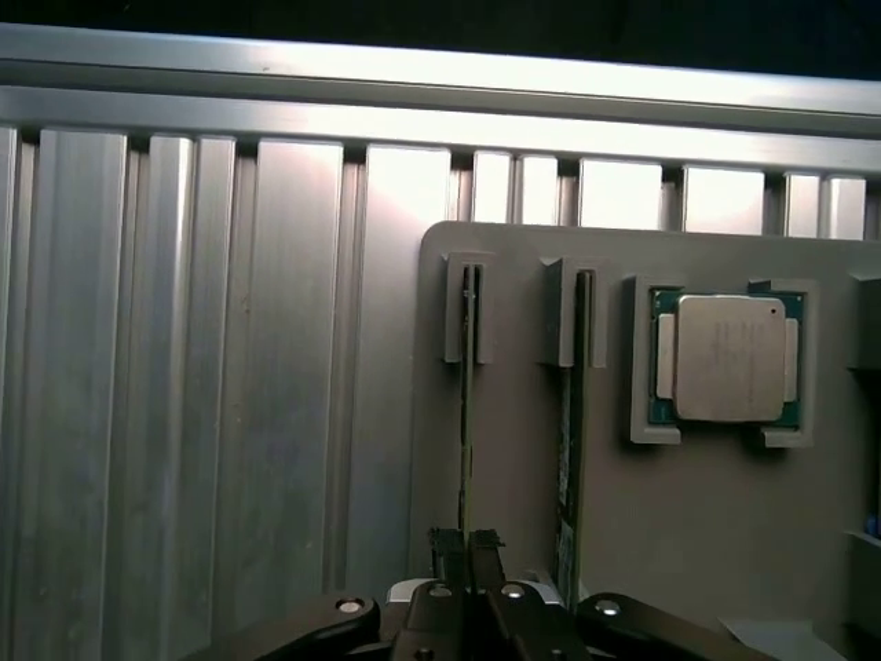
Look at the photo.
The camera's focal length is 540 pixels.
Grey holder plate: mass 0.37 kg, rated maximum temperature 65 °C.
Q: Could you tell me the width of the square silver processor at (723,355)?
A: 0.039 m.
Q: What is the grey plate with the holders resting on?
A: It is resting on a grooved silver metal surface.
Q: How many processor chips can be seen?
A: There is one processor chip.
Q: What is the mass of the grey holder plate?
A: The grey holder plate has a mass of 0.37 kg.
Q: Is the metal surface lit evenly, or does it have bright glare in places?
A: It has bright glare in places, especially toward the top.
